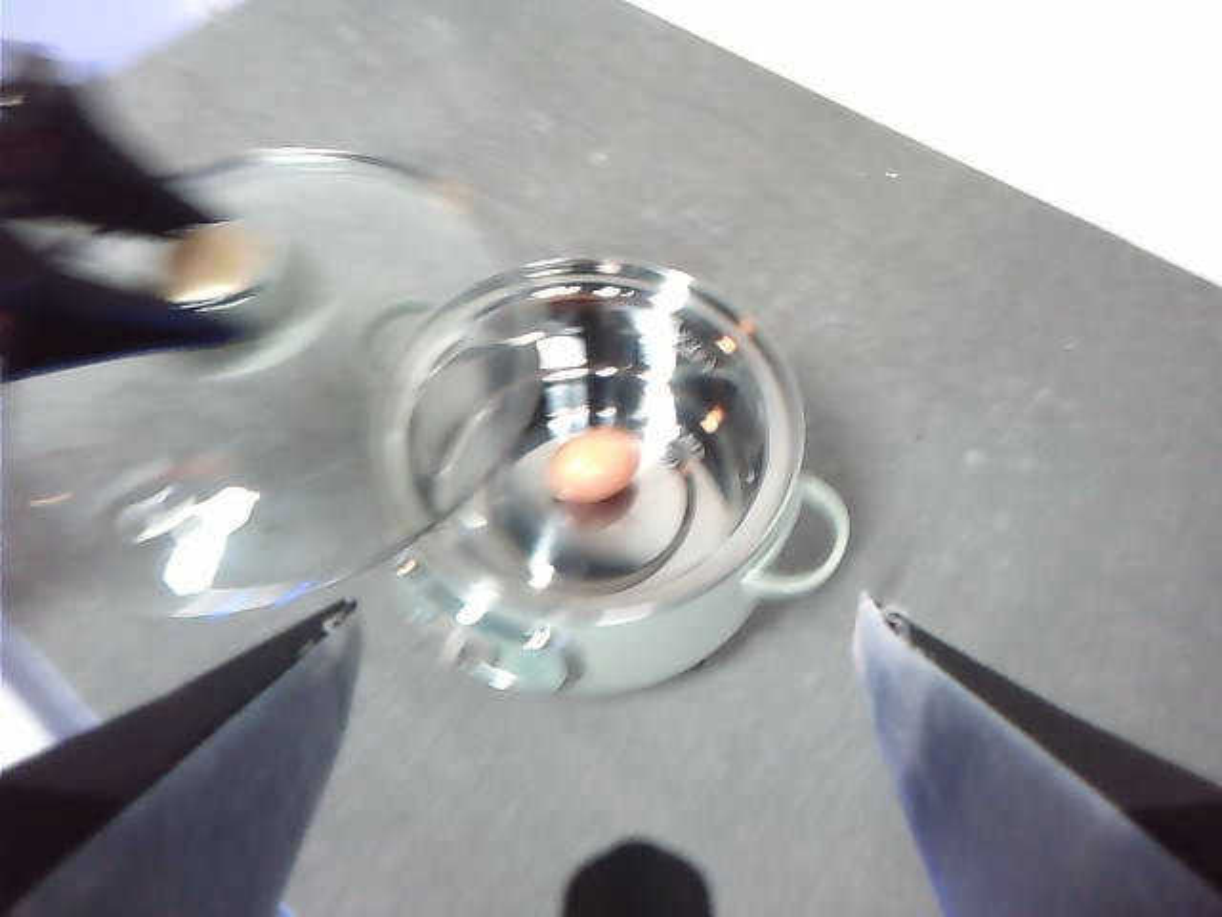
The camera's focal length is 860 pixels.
[request] Planning a pinch grasp: is the egg at (592, 469) narrower than the 30 mm finger gap?
[reply] No
[request] What's the depth to the egg at (592, 469)? Tell me briefly.
[reply] I'd estimate 521 mm.
